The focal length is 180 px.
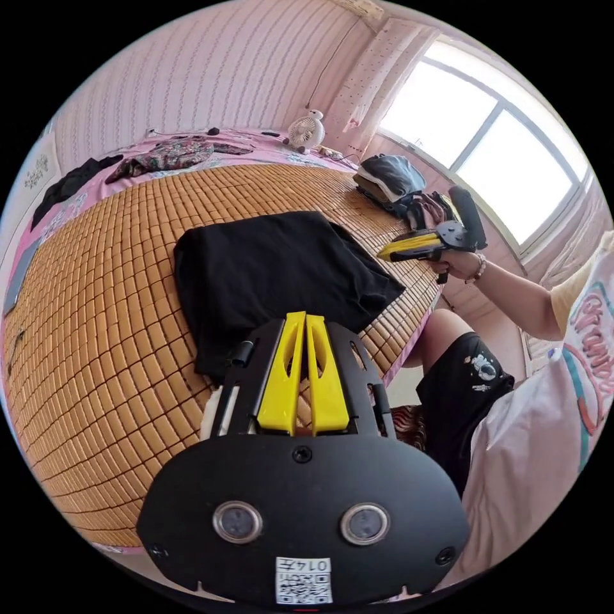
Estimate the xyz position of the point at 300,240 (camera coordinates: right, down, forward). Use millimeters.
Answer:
(-17, -167, 394)

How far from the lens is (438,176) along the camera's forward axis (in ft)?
3.425

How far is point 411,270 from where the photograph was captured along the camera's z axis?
0.542 m

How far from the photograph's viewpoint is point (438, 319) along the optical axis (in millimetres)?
461

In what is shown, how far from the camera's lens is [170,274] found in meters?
0.263

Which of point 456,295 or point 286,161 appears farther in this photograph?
point 456,295

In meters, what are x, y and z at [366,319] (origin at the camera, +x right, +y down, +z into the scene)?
(0.116, 0.013, 0.349)

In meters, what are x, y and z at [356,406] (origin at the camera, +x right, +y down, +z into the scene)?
(0.019, 0.037, 0.065)

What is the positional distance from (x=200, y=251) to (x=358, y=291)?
1.033ft

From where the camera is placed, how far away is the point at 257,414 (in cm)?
6.2

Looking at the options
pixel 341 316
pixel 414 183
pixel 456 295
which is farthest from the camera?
pixel 456 295

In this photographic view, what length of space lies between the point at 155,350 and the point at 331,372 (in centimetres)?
26.1

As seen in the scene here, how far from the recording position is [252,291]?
29.1 cm

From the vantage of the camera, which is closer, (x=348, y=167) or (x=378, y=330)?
(x=378, y=330)

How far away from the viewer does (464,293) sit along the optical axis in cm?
143.4

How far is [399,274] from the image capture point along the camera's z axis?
49.6 cm

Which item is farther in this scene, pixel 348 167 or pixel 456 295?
pixel 456 295

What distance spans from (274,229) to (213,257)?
163mm

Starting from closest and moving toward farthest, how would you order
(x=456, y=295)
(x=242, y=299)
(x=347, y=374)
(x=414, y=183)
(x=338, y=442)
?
(x=338, y=442), (x=347, y=374), (x=242, y=299), (x=414, y=183), (x=456, y=295)

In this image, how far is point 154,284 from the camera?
24.3 centimetres

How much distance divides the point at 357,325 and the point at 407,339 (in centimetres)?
14.6

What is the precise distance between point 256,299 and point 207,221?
253mm

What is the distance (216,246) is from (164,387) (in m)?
0.244
